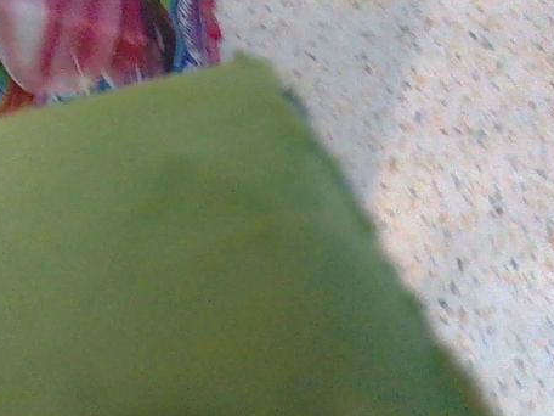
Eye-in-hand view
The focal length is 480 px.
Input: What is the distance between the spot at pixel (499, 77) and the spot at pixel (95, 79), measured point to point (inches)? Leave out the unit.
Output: 6.2
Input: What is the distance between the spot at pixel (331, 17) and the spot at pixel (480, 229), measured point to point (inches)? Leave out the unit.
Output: 3.8
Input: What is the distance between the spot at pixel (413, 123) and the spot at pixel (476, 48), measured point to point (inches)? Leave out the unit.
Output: 1.9
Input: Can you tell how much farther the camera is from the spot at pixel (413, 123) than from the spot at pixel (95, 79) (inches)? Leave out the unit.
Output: 2.6
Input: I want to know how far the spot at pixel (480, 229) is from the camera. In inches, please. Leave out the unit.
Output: 7.1
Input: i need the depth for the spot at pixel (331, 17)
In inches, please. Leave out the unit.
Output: 7.3
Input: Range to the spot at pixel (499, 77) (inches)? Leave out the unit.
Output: 7.8
